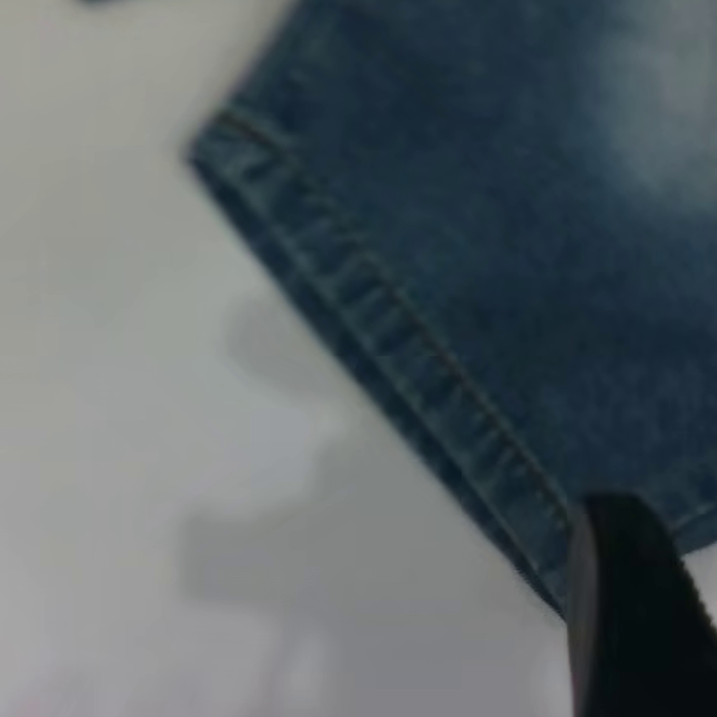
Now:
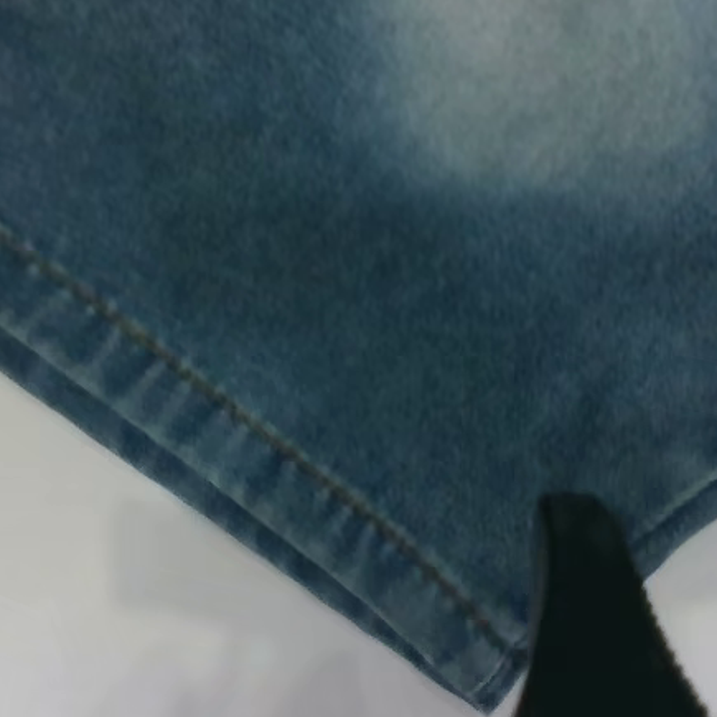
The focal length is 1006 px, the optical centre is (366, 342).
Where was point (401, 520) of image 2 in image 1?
[535, 450]
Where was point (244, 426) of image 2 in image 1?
[432, 350]
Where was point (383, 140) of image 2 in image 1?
[594, 152]
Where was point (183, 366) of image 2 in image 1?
[398, 294]
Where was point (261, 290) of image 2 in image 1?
[474, 247]
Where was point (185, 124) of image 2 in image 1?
[450, 112]
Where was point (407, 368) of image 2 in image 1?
[571, 330]
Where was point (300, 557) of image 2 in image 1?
[450, 463]
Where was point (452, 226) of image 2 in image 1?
[631, 227]
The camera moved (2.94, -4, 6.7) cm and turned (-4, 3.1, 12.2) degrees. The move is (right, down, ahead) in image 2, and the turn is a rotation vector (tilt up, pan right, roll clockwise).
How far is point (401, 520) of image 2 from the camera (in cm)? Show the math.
Match in image 1: (535, 450)
Lens distortion: small
Corrected for the turn = (535, 450) rotated by (4, -3.1, -12.2) degrees = (491, 347)
Parallax in y = 347 - 520 = -173 px
Pixels from centre = 347 - 342 = 5 px
Depth = (focal length · move down - pixels from centre · move ahead) / parallax = (1006 · (-4) - 5 · 6.7) / (-173) = (-4024 - 33.5) / (-173) = -4057.5 / (-173) = 23.5 cm
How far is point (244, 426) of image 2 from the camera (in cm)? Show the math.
Match in image 1: (432, 350)
Lens distortion: small
Corrected for the turn = (432, 350) rotated by (4, -3.1, -12.2) degrees = (371, 272)
Parallax in y = 272 - 426 = -154 px
Pixels from centre = 272 - 342 = -70 px
Depth = (focal length · move down - pixels from centre · move ahead) / parallax = (1006 · (-4) - (-70) · 6.7) / (-154) = (-4024 - (-469)) / (-154) = -3555 / (-154) = 23.1 cm
